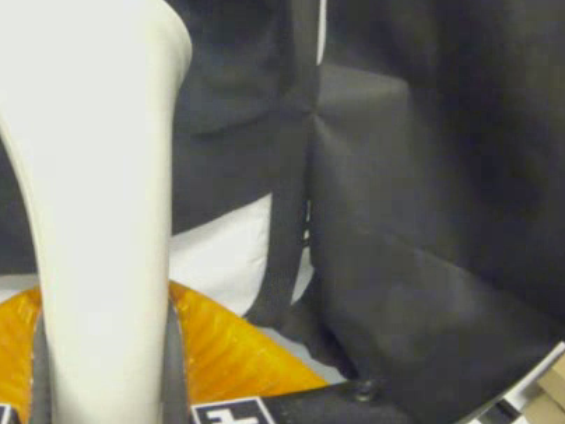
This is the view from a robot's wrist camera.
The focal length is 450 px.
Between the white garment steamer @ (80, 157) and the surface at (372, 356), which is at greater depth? surface at (372, 356)
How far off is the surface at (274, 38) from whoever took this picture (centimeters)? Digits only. 36.4
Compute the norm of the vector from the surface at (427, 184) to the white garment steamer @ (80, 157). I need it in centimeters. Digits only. 91.3
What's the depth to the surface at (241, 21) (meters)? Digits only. 0.327
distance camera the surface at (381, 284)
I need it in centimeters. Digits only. 113.3
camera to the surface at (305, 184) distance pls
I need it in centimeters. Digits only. 116.6
